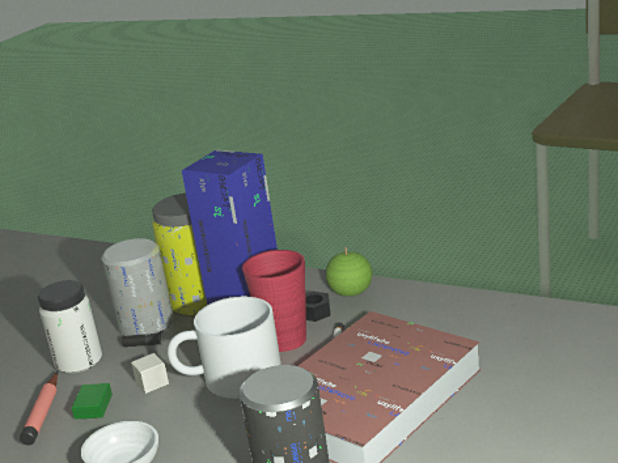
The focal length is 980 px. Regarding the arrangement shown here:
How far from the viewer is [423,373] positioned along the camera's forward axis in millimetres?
1029

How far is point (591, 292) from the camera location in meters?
2.61

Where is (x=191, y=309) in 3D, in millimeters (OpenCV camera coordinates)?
(-152, 101, 1263)

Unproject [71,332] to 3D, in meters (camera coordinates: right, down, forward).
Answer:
(-0.284, 0.121, 1.151)

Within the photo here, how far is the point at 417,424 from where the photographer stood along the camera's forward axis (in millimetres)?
1003

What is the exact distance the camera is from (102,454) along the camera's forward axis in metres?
1.01

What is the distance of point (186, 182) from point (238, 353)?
0.753ft

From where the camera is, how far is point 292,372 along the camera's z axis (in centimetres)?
92.3

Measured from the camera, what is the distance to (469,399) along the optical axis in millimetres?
1039

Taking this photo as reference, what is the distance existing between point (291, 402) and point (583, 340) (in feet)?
1.31

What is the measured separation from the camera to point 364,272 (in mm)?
1248

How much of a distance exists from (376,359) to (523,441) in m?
0.18

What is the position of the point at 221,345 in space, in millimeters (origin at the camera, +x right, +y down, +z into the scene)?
(-95, 125, 1062)

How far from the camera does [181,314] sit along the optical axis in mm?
1279

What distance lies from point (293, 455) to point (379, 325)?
0.882ft

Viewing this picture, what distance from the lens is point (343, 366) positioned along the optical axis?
1.06 m
